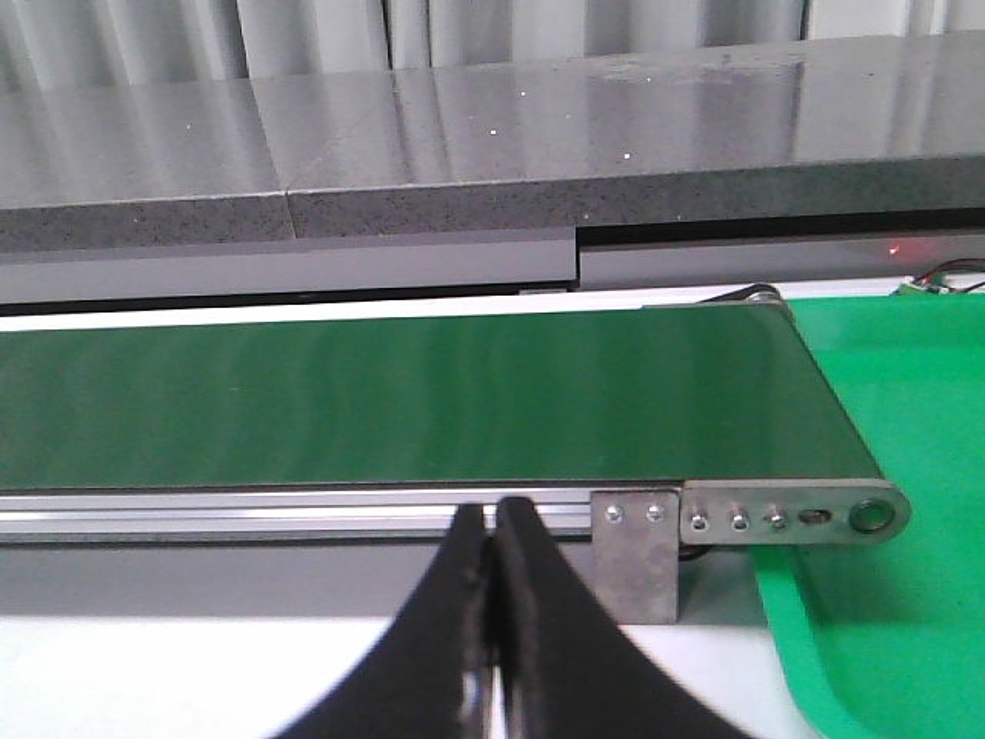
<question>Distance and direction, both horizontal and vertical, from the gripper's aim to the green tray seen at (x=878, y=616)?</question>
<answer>It needs 0.153 m to the right and 0.136 m down.</answer>
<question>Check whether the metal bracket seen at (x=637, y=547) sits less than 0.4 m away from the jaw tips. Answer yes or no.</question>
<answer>yes</answer>
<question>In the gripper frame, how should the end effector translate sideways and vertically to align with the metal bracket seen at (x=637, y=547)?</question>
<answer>To center the metal bracket seen at (x=637, y=547) on the tool axis, the gripper moves 0.055 m to the right and 0.105 m down.</answer>
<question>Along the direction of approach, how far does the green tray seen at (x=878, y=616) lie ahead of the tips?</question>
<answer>Estimated 0.154 m.</answer>
